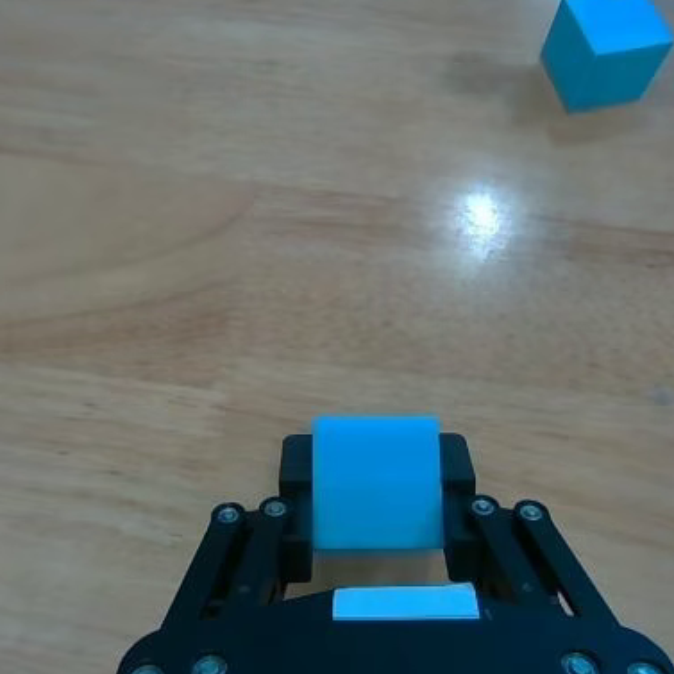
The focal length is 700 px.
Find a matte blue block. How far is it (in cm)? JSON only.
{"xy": [608, 47], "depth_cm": 24.0}
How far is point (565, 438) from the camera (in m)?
0.209
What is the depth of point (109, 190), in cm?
24.6
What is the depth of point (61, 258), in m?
0.233
